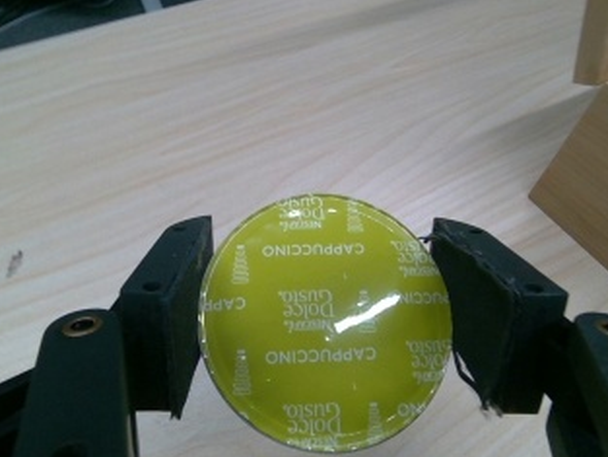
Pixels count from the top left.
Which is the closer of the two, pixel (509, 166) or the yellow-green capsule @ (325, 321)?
yellow-green capsule @ (325, 321)
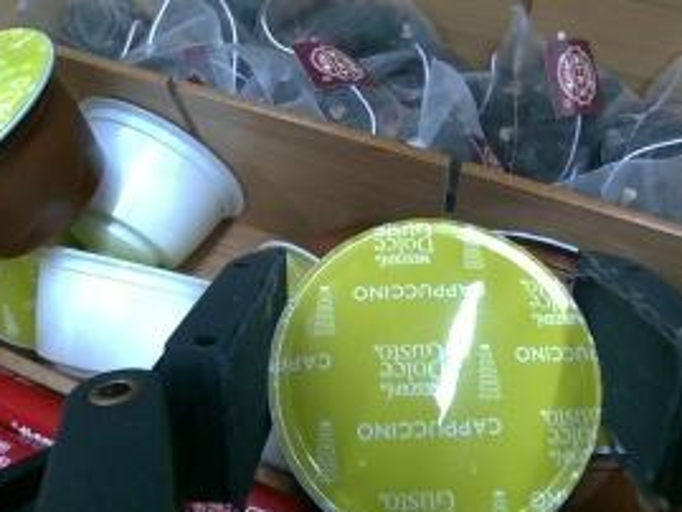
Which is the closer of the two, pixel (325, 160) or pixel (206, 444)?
pixel (206, 444)
